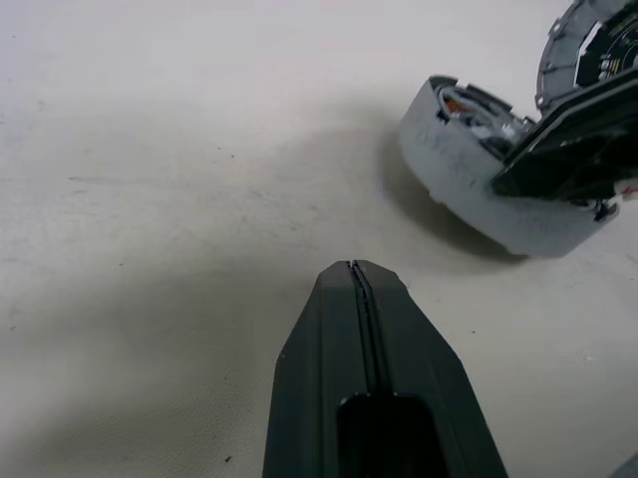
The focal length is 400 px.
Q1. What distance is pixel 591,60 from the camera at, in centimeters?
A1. Around 15.8 centimeters

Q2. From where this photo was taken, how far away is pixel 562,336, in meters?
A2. Around 0.142 meters

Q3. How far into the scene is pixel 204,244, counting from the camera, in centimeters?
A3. Around 13.9 centimeters

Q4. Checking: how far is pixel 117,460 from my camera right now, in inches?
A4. Around 3.6 inches

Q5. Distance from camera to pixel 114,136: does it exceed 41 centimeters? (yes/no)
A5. No

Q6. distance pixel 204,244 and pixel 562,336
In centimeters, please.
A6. Around 13.4 centimeters

